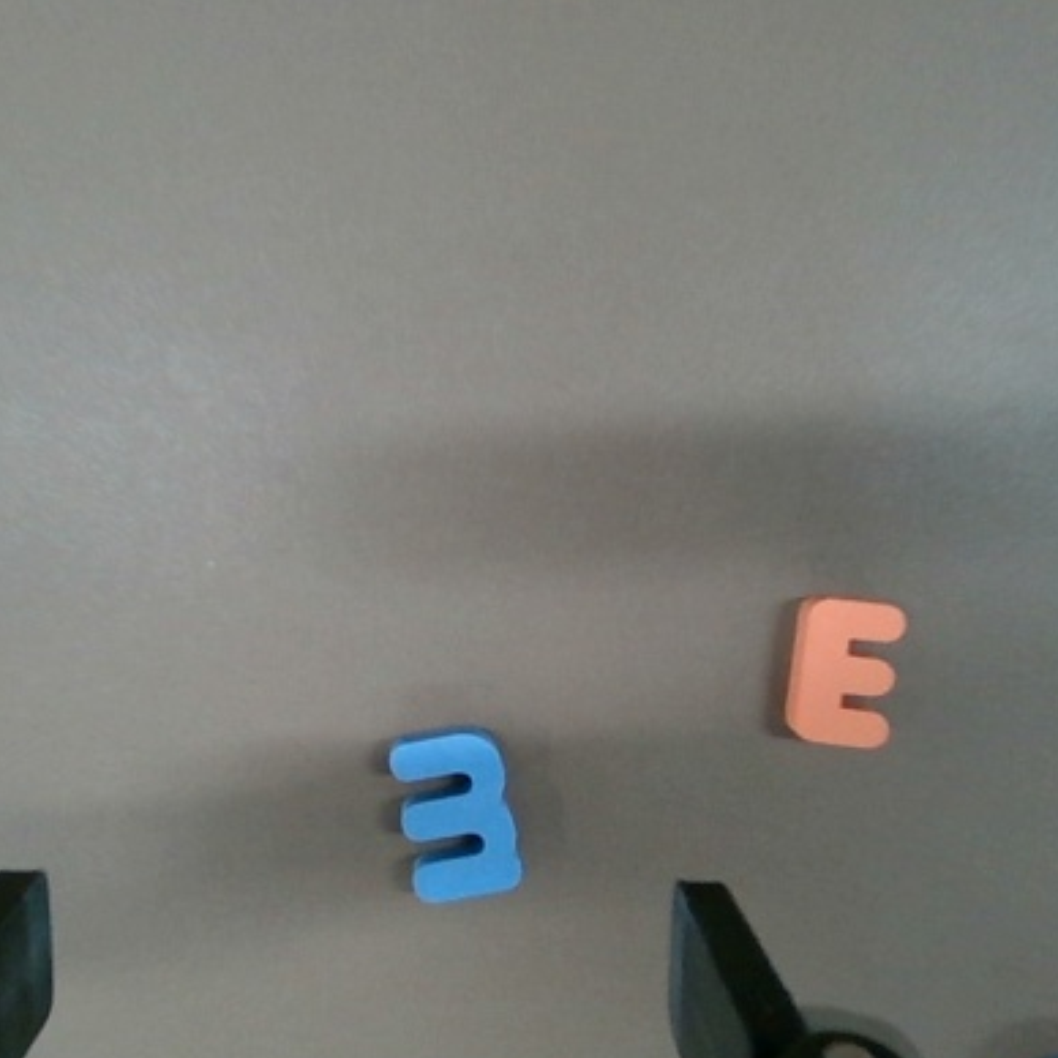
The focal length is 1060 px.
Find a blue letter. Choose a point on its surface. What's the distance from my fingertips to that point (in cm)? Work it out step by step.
Where the fingertips would meet: pixel (362, 932), depth: about 16.4 cm
Blue letter: pixel (470, 808), depth: about 23.3 cm
Forward = object depth - fingertip depth = 23.3 - 16.4 = 6.9 cm
Right of the fingertips: about 2.0 cm
Down from the fingertips: about -0.1 cm
Total distance = sqrt(forward^2 + right^2 + down^2) = sqrt(6.9^2 + 2.0^2 + (-0.1)^2) = 7.2 cm
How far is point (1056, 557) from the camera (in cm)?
23.3
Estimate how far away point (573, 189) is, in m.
0.23
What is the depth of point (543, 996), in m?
0.24
